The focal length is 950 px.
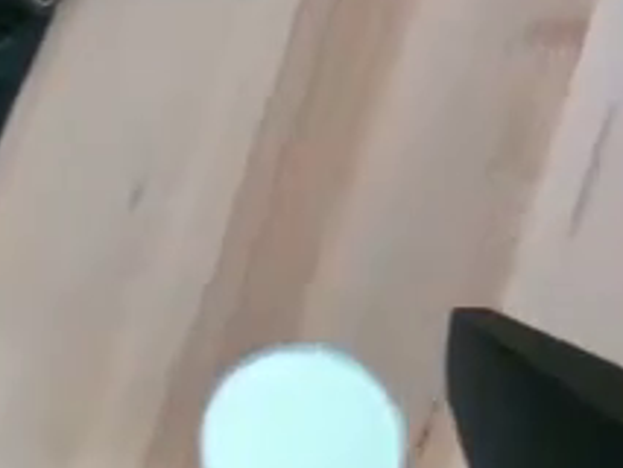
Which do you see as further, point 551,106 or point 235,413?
point 551,106

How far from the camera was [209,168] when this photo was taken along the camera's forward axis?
253 millimetres

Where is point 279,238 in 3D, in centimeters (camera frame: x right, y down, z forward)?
(-0.9, 0.1, 25.0)

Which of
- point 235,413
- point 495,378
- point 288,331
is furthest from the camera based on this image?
point 288,331

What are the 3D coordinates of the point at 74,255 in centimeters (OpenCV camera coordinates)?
(-6.3, 0.6, 24.8)

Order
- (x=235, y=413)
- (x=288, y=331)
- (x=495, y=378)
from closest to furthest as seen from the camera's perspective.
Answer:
1. (x=495, y=378)
2. (x=235, y=413)
3. (x=288, y=331)

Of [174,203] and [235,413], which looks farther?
[174,203]

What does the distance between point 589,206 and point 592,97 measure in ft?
0.09

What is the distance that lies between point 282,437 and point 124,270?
9.0cm

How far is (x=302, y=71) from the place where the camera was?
25.9cm

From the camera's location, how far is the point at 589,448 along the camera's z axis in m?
0.09

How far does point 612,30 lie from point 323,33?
73 mm

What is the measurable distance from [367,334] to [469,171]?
0.05 metres

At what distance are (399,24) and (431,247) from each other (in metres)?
0.06

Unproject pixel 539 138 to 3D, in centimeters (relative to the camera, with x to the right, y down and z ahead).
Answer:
(5.6, -2.4, 25.6)

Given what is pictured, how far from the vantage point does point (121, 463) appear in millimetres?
239

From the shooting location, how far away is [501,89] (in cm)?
25.9

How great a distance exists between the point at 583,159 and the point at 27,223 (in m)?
0.14

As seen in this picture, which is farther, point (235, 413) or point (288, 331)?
point (288, 331)

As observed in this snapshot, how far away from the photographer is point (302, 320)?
0.808 ft

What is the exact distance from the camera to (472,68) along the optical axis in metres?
0.26

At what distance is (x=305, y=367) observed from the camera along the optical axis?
17.6 cm

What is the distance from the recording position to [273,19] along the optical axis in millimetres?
262
